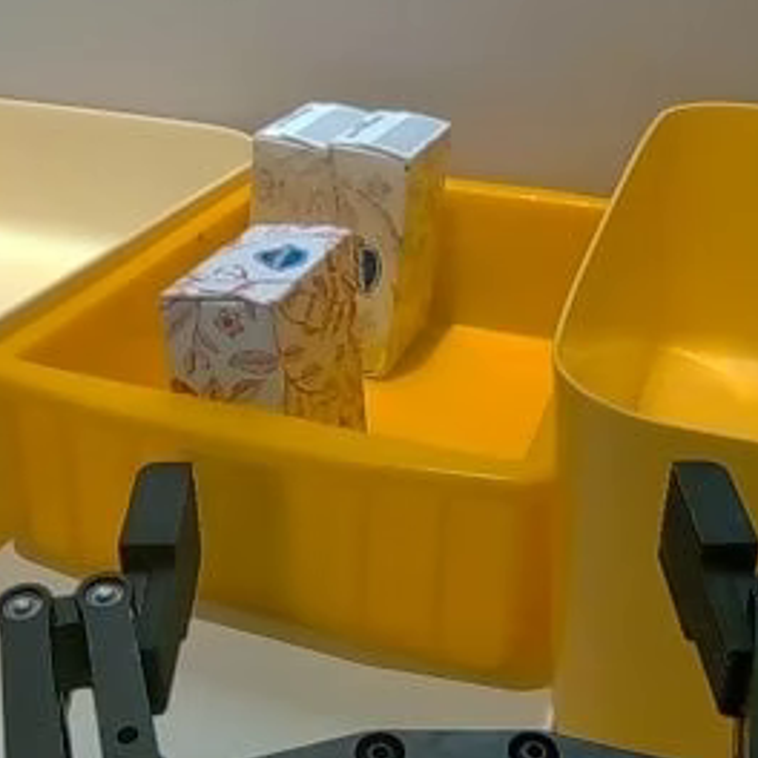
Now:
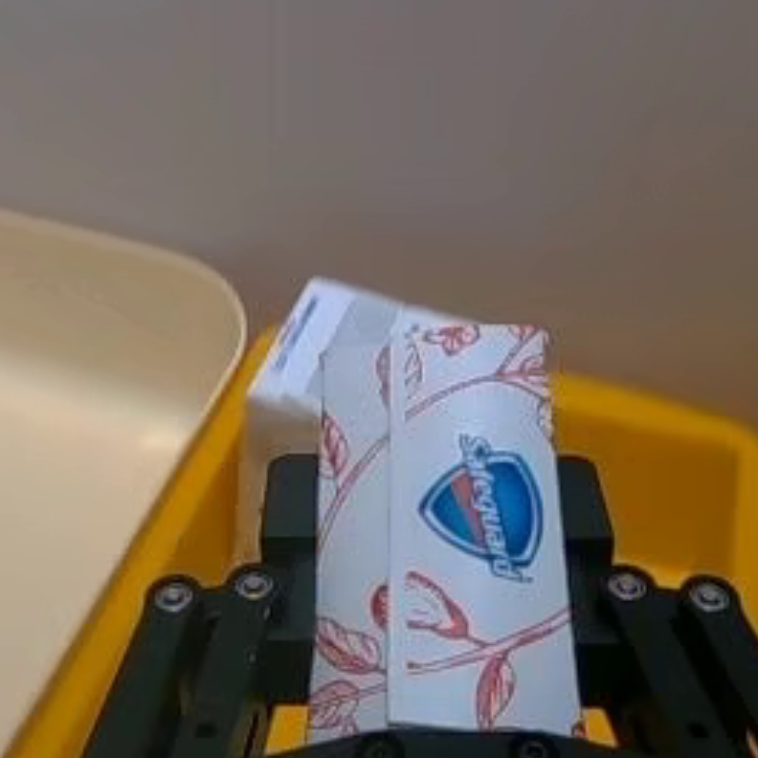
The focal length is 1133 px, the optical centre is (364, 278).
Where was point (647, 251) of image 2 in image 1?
[554, 73]
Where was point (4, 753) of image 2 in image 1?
[63, 281]
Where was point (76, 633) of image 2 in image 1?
[119, 245]
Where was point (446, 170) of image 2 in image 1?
[407, 26]
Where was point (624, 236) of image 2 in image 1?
[536, 63]
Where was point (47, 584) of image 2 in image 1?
hidden
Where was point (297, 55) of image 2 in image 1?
out of view
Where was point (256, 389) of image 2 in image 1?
[260, 134]
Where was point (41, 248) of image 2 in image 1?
[114, 133]
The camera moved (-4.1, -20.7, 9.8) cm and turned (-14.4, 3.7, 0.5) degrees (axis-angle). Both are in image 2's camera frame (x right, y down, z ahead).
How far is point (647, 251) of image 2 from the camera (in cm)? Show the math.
Same point in image 1: (554, 73)
Lens distortion: small
With the camera's turn undone = (554, 73) rotated by (14.4, -3.7, -0.5) degrees = (488, -240)
Parallax in y = -240 − 251 = -491 px
Pixels from centre = -240 − 278 = -518 px
Depth = (focal length × move down − pixels from centre × move ahead) ÷ parallax = (1133 × (-20.7) − (-518) × 9.8) ÷ (-491) = (-23453.1 − (-5076.4)) ÷ (-491) = -18376.7 ÷ (-491) = 37.4 cm
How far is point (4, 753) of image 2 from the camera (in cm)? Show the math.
Same point in image 1: (63, 281)
Lens distortion: small
With the camera's turn undone = (63, 281) rotated by (14.4, -3.7, -0.5) degrees = (-29, -10)
Parallax in y = -10 − 753 = -763 px
Pixels from centre = -10 − 278 = -288 px
Depth = (focal length × move down − pixels from centre × move ahead) ÷ parallax = (1133 × (-20.7) − (-288) × 9.8) ÷ (-763) = (-23453.1 − (-2822.4)) ÷ (-763) = -20630.7 ÷ (-763) = 27.0 cm
